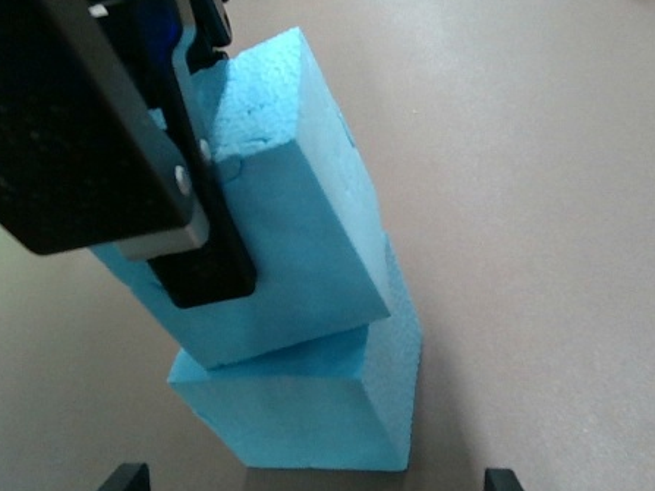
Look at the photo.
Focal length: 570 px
<question>Of the two, the point at (63, 271) and the point at (68, 59), which one is farther back? Reply in plain English.</question>
<answer>The point at (63, 271) is further away.</answer>
<question>For my depth test, please say which of the point at (21, 183) and the blue block seen at (290, 205) is the farther object. Reply in plain English.</question>
<answer>The blue block seen at (290, 205).</answer>
<question>Estimate depth: the point at (260, 135). Reply in plain English.</question>
<answer>The depth is 0.121 m.</answer>
